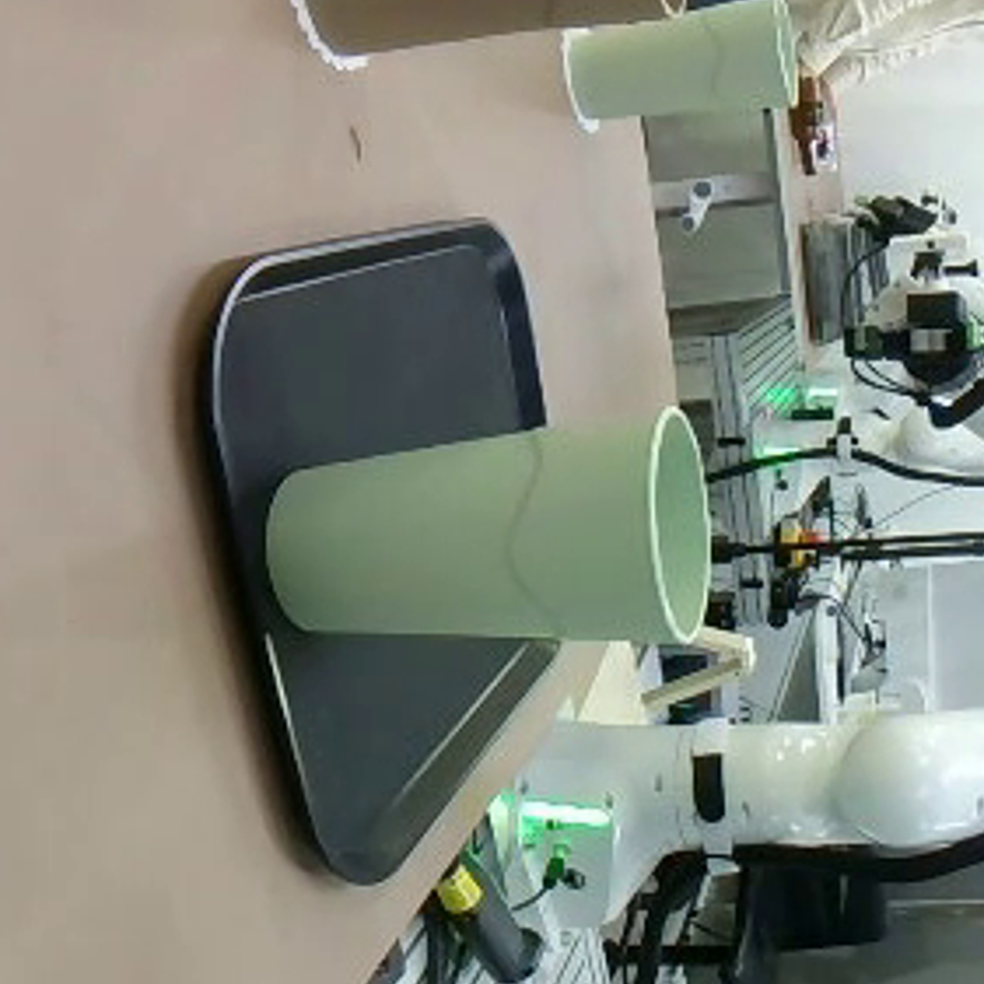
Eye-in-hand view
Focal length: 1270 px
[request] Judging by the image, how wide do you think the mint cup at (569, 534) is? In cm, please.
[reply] 7.0 centimetres
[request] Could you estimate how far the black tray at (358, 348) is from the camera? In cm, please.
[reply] 55.5 centimetres
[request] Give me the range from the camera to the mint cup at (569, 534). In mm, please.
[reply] 420 millimetres
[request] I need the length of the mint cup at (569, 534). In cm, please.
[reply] 16.9 centimetres
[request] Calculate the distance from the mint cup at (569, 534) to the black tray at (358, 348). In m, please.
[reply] 0.200 metres
